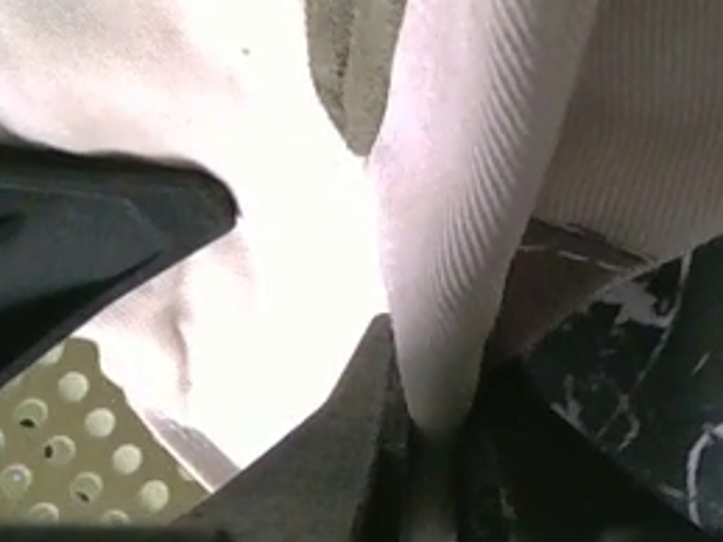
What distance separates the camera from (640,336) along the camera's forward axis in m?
0.200

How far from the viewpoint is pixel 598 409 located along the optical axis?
223 millimetres

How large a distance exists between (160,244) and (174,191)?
0.014 m

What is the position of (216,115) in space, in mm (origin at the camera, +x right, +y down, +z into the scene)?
(-22, -24, 172)

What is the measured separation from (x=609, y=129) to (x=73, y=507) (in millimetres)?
290

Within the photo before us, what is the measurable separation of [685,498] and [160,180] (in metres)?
0.119

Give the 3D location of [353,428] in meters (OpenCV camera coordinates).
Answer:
(-0.001, 0.014, 0.100)

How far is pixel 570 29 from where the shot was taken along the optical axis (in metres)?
0.084

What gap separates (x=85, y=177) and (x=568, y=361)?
0.329ft

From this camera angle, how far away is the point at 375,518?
0.080 meters

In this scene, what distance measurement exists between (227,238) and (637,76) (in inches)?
4.18

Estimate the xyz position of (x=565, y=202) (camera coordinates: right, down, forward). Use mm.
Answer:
(21, -7, 109)

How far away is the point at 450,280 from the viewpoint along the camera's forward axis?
10.0cm

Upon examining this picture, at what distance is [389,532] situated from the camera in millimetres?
77

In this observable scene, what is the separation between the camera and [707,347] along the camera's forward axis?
0.617ft

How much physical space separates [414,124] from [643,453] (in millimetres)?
143

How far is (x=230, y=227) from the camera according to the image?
191mm

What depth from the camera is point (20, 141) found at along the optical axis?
0.197m
